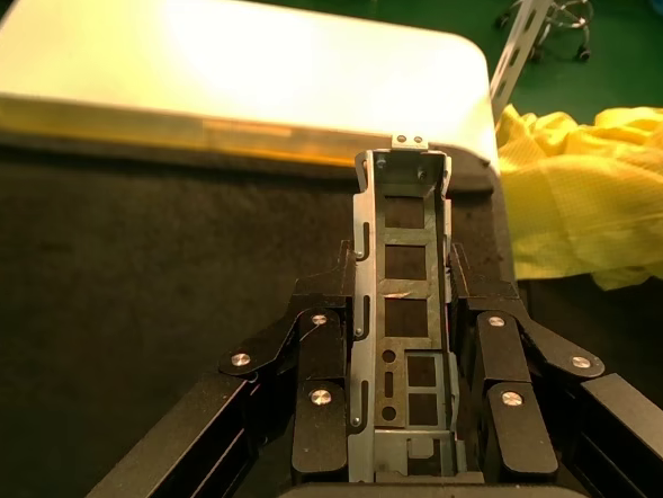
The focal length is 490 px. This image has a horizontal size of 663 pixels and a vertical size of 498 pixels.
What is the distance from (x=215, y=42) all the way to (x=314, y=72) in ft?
0.378

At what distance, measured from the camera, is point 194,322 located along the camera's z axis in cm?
40.3

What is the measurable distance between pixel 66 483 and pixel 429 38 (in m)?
0.584

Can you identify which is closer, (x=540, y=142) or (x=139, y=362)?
(x=139, y=362)

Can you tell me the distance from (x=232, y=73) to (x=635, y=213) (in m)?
0.447

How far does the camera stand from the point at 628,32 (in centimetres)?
213.6

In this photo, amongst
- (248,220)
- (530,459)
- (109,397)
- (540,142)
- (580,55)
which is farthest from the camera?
(580,55)

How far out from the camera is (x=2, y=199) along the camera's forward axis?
0.448m

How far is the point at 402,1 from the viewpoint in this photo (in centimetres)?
206.1

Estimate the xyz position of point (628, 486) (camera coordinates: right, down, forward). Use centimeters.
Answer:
(5.1, 4.1, 7.8)

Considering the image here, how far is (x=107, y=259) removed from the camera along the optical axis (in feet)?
1.395

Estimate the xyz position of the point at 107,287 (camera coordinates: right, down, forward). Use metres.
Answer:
(-0.179, 0.031, 0.413)

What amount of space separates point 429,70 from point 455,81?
0.034 m

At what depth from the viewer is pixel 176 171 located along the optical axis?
0.475 m

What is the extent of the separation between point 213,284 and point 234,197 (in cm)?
8.9

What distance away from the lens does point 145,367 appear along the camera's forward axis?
15.05 inches

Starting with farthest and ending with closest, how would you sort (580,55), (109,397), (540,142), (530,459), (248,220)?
(580,55)
(540,142)
(248,220)
(109,397)
(530,459)

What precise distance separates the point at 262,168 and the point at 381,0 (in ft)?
6.100

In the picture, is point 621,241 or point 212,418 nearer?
point 212,418

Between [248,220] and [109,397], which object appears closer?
[109,397]

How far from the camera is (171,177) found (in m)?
0.472

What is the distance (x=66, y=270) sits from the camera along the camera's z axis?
0.418 meters

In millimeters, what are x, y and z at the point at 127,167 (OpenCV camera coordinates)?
(-188, -76, 475)
